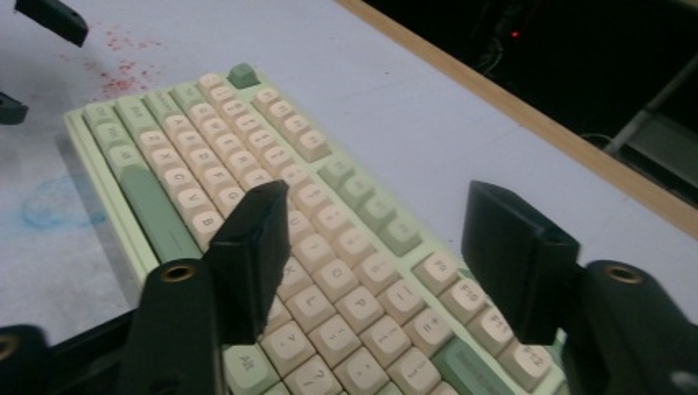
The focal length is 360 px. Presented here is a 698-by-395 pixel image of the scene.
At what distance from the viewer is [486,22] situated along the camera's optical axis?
1.58 meters

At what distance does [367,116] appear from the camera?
33.9cm

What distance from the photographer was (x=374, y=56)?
0.43m

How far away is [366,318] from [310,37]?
368 mm

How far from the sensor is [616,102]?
1353mm

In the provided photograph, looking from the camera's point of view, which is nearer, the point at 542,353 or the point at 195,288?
the point at 195,288

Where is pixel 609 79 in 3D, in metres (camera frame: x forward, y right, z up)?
(1.349, 0.994, 0.447)

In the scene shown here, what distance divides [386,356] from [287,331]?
4.5 centimetres

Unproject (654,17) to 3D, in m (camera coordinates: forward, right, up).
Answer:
(1.203, 1.034, 0.608)

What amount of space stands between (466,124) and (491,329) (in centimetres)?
24.6

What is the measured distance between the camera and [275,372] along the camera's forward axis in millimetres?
148

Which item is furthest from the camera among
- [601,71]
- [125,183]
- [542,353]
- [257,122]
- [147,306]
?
[601,71]

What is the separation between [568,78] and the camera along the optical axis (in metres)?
1.46

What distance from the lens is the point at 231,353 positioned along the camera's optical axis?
14.6cm

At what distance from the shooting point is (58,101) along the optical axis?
268 millimetres

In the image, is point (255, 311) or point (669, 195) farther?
point (669, 195)

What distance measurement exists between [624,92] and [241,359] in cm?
165.8
